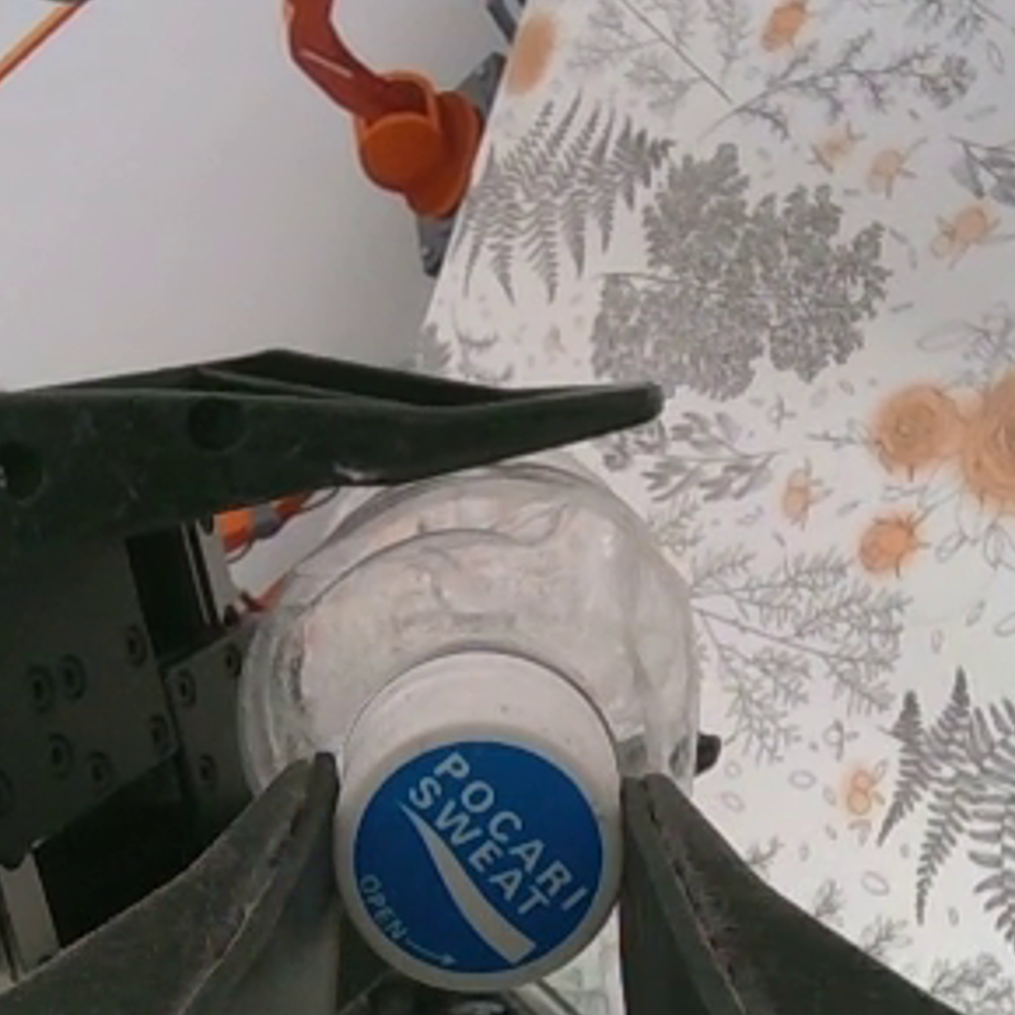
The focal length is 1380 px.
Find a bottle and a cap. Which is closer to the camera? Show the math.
Bottle: at (481, 642), depth ≈ 15.4 cm
Cap: at (481, 761), depth ≈ 13.0 cm
Compare the depths: 13.0 < 15.4
Closer to the camera: cap
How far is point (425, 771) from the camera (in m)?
0.130
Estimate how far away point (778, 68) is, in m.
0.531
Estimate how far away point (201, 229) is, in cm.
70.4
